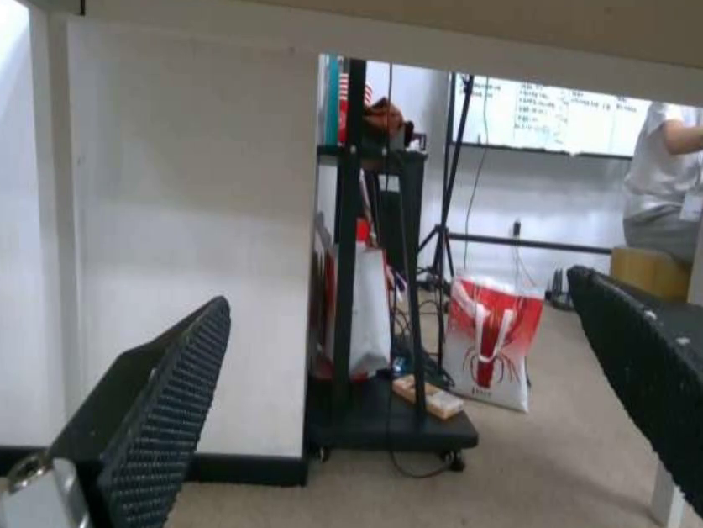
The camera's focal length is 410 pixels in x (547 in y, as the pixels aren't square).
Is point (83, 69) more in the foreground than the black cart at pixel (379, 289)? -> Yep.
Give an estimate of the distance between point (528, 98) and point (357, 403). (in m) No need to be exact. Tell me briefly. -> Straight line: 2.15m.
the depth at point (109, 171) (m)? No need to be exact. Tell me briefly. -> Depth: 0.78m.
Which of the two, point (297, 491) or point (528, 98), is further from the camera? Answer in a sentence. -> Point (528, 98) is further away.
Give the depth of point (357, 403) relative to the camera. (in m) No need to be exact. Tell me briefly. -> 1.05m or so.
